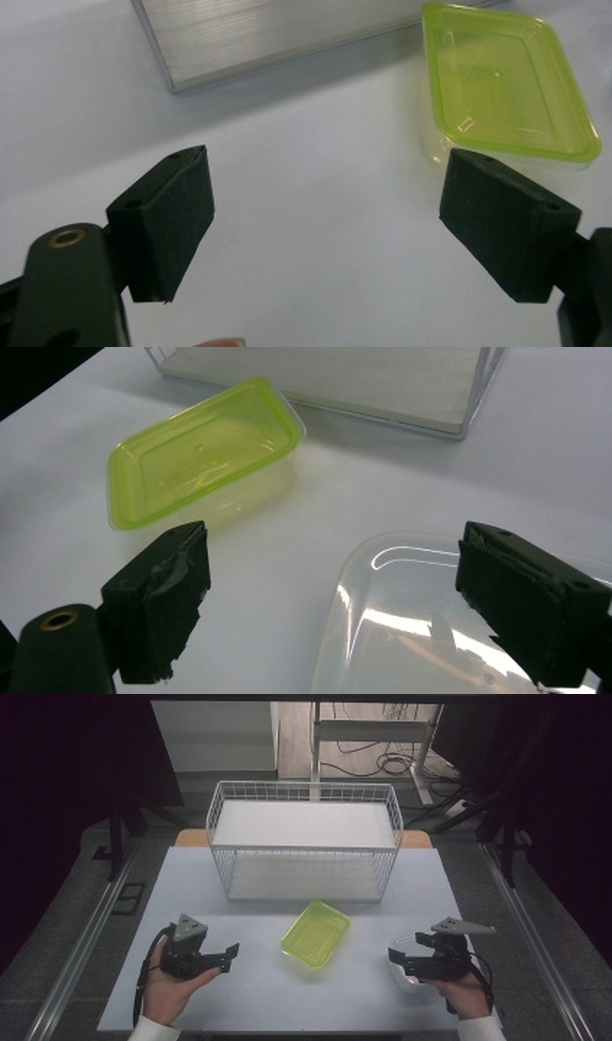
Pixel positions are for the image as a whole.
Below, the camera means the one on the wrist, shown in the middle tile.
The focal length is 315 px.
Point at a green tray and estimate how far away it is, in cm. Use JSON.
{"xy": [202, 453], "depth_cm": 29.7}
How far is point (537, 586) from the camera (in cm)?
6.6
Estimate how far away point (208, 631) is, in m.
0.21
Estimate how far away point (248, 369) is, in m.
0.36
